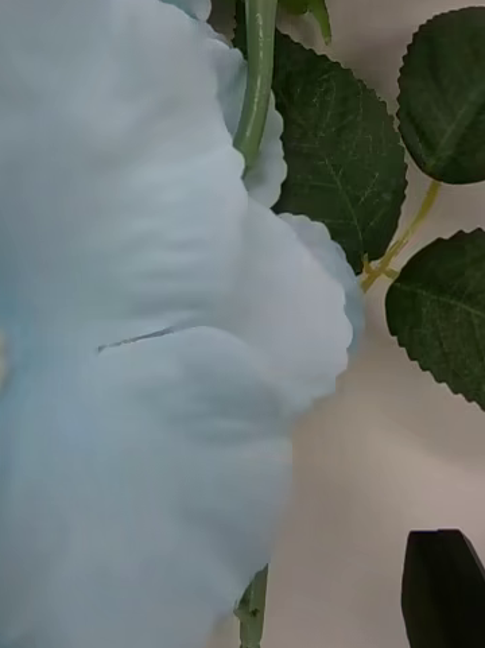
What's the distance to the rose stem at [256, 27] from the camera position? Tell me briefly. Around 0.088 m.
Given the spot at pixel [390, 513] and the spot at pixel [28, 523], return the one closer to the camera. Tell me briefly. the spot at pixel [28, 523]
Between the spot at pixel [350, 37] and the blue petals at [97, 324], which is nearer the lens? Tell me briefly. I'd say the blue petals at [97, 324].
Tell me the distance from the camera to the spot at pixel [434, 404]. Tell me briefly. Around 0.144 m.
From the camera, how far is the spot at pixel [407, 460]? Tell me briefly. That's 0.146 m.
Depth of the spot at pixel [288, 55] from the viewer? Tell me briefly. Depth: 0.104 m.
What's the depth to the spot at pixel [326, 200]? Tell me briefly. About 0.100 m.
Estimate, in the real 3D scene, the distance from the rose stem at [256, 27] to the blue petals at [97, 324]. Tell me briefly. Somewhere around 0.064 m.
